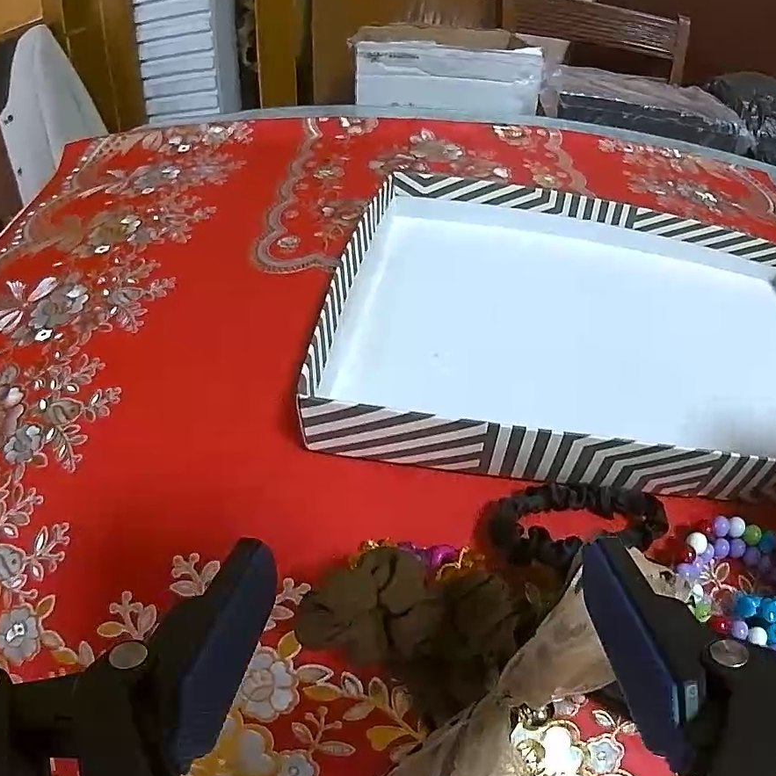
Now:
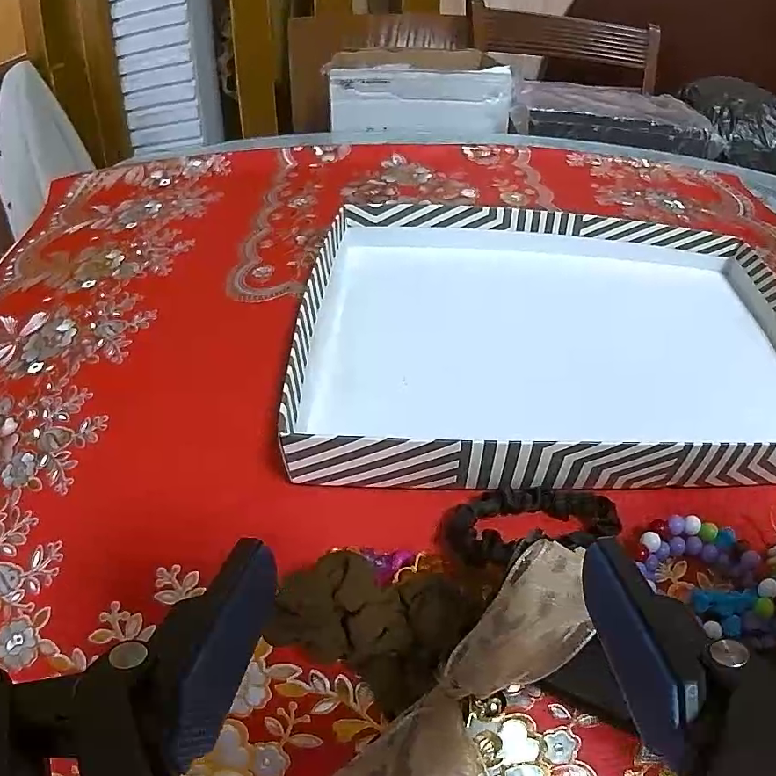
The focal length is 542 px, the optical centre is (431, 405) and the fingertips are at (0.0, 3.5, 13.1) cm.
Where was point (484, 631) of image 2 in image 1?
[544, 639]
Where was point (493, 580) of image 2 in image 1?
[538, 580]
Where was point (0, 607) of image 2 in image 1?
[0, 593]
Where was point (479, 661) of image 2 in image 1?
[536, 670]
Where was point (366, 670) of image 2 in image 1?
[403, 674]
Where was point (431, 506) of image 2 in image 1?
[468, 496]
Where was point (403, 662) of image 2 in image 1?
[447, 666]
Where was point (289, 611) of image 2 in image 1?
[327, 609]
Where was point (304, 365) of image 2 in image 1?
[335, 338]
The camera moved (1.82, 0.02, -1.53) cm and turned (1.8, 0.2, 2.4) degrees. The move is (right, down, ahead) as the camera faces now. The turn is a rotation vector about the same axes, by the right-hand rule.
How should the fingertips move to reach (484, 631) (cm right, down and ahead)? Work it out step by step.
In image 1: (544, 639)
Lens distortion: too large to triangulate
Estimated depth ~ 15.3 cm
Right of the camera ~ 1.6 cm
Down from the camera ~ 6.8 cm
From the fingertips = (right, down, depth) - fingertips = (1.6, 6.8, 15.3) - (0.0, 3.5, 13.1) = (1.6, 3.3, 2.2) cm
Would closing now pinch that exact spot? no
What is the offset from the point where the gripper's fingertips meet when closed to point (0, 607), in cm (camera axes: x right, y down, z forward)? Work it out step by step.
In image 1: (0, 593)
Lens distortion: too large to triangulate
Estimated depth ~ 18.5 cm
Right of the camera ~ -20.8 cm
Down from the camera ~ 9.8 cm
From the fingertips = (right, down, depth) - fingertips = (-20.8, 9.8, 18.5) - (0.0, 3.5, 13.1) = (-20.8, 6.3, 5.4) cm
Would closing now pinch that exact spot? no
